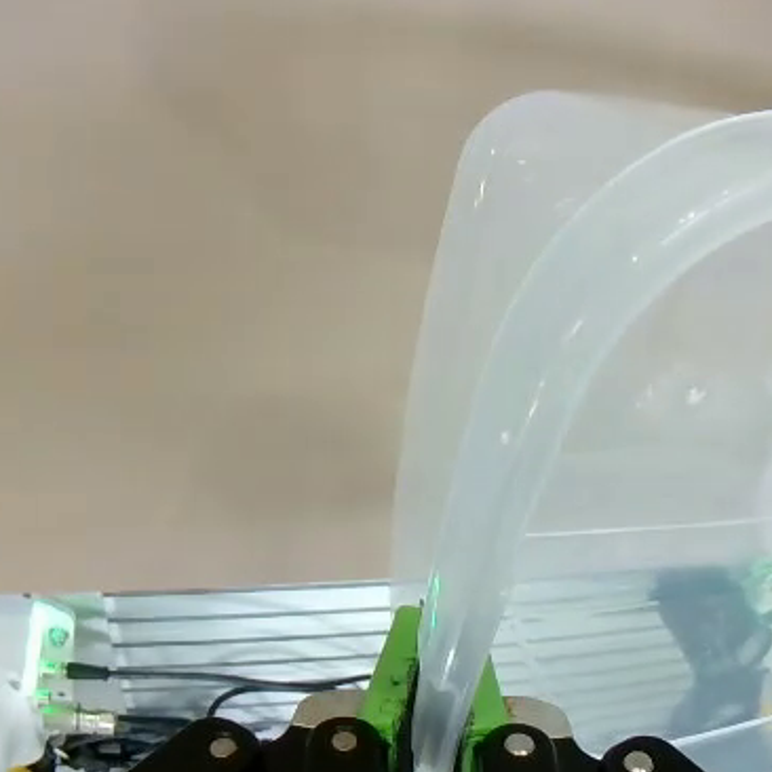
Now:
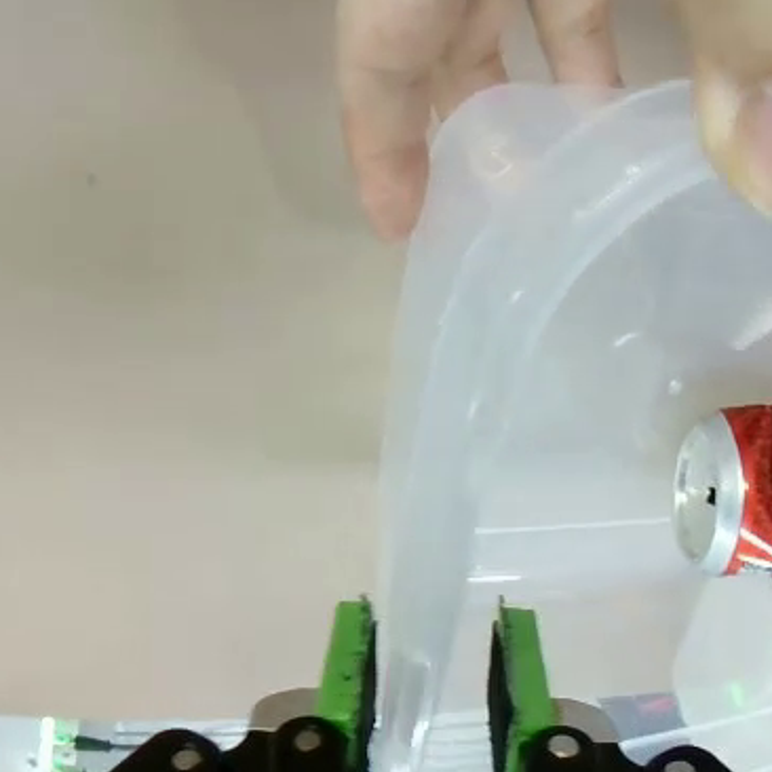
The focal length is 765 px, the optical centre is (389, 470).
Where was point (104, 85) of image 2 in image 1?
out of view
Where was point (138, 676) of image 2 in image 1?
[125, 518]
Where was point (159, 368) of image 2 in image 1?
[150, 68]
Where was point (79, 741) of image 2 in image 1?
[71, 668]
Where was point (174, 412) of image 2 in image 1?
[166, 124]
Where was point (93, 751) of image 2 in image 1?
[89, 681]
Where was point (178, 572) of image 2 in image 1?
[170, 355]
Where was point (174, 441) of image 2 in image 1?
[165, 164]
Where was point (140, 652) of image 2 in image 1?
[127, 482]
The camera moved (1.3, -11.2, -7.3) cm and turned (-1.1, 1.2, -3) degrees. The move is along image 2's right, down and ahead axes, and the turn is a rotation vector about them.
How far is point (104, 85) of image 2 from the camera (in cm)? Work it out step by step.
In image 1: out of view, so can't triangulate
Depth ~ 23.7 cm
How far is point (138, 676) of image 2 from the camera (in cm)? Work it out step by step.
In image 1: (125, 518)
Lens distortion: too large to triangulate
Depth ~ 42.6 cm
